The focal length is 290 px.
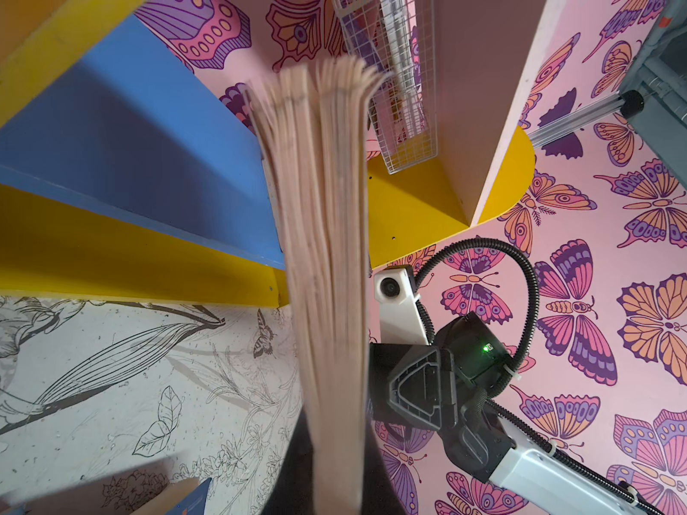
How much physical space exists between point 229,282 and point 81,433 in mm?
255

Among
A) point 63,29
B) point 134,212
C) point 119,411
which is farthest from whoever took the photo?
point 119,411

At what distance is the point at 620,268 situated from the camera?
0.73 meters

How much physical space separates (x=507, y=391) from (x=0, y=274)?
0.91 metres

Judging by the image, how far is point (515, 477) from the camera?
13.16 inches

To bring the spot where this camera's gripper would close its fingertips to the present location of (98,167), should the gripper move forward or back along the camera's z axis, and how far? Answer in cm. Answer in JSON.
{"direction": "forward", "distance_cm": 7.3}

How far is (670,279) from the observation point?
0.69 m

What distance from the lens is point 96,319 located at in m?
0.27

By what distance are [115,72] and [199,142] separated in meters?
0.08

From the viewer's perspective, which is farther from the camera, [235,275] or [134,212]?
[235,275]

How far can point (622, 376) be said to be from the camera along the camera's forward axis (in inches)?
26.63

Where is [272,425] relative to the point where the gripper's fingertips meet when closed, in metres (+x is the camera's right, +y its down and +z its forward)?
(-0.108, 0.196, 0.358)

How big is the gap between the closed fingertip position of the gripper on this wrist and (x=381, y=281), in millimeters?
224

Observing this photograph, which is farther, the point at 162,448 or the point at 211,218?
the point at 162,448

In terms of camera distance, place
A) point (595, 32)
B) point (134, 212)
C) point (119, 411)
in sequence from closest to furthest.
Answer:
1. point (134, 212)
2. point (119, 411)
3. point (595, 32)

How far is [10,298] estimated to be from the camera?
0.22 meters

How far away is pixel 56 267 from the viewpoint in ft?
0.80

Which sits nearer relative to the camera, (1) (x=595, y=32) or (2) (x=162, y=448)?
(2) (x=162, y=448)

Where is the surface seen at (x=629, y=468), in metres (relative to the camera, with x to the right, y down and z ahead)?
(0.596, 0.412, 0.638)

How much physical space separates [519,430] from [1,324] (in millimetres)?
512

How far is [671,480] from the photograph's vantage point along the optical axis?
613mm

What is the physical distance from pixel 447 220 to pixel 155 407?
1.597ft

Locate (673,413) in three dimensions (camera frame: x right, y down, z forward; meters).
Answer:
(0.684, 0.301, 0.635)

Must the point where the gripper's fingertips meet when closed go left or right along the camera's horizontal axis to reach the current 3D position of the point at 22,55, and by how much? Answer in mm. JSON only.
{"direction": "left", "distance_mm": 102}

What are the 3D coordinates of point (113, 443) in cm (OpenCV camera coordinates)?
(-20.2, 15.3, 25.0)

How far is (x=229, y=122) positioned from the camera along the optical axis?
1.179 ft

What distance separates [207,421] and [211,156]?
289mm
